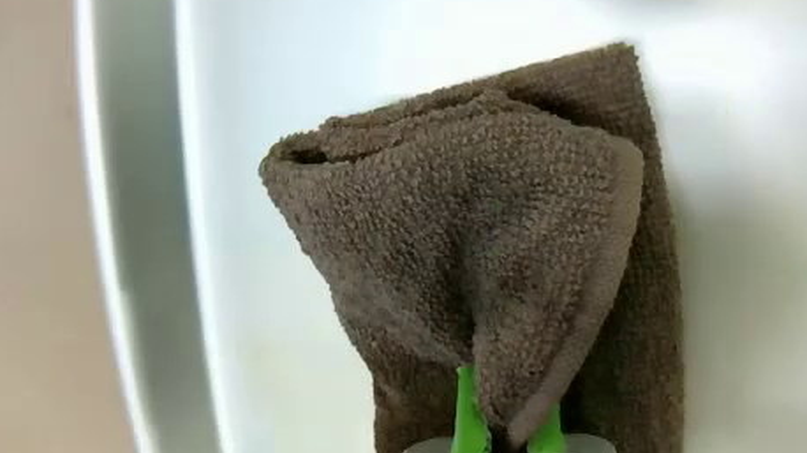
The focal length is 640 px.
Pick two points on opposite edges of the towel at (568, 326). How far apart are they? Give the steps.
Physical size ≈ 7.7 cm
Edges: (372, 379), (680, 297)
Size in the image = sqrt((680 - 372)^2 + (379 - 297)^2) = 319 px
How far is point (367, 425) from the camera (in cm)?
18.4
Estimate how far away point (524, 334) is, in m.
0.12
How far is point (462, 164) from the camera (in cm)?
12.3
